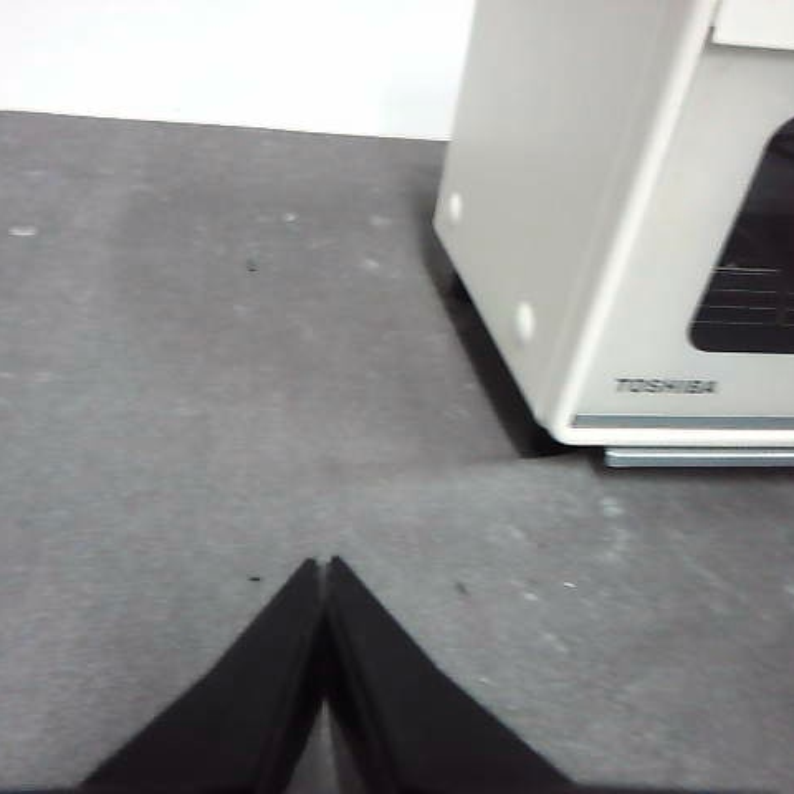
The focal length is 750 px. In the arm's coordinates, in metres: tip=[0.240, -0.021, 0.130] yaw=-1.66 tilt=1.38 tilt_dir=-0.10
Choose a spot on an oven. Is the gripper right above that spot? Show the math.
Oven: at (644, 214)
Where the gripper would land: below the picture
Offset right in the picture ≈ 0.104 m
Offset up in the picture ≈ 0.155 m
Picture right, in the arm's axes = (cos(yaw), sin(yaw)) = (cos(-1.66), sin(-1.66)) = (-0.089, -0.996)
Picture up, in the arm's axes = (-sin(yaw), cos(yaw)) = (0.996, -0.089)
Move = offset right × picture right + offset up × picture up = 0.104 × (-0.089, -0.996) + 0.155 × (0.996, -0.089) = (0.145, -0.117) m
Goal = tip + move = (0.240, -0.021) + (0.145, -0.117) = (0.385, -0.138) m
Length of the move = √(0.145² + (-0.117)²) = 0.186 m
Lined up (within 0.02 m)? 0.186 ≥ 0.02, so no
